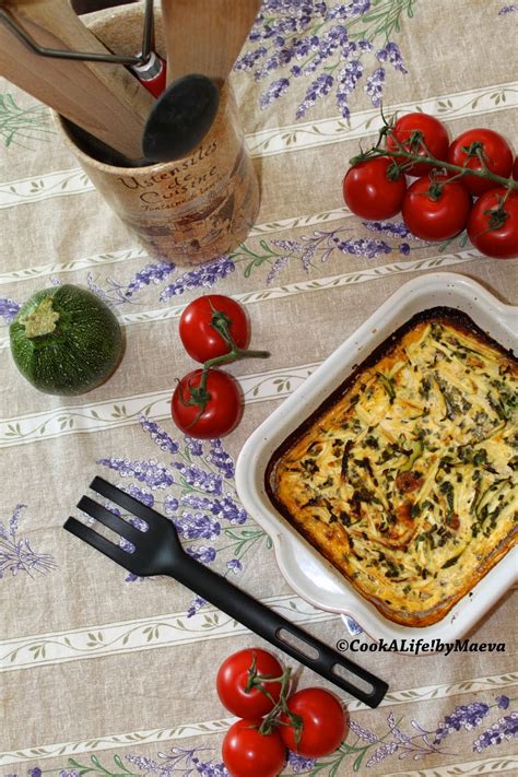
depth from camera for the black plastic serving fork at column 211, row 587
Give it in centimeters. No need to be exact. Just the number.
100
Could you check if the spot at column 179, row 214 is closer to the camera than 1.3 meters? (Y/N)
Y
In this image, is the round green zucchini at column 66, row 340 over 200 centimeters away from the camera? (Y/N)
N
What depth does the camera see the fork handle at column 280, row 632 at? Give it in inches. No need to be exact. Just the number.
39
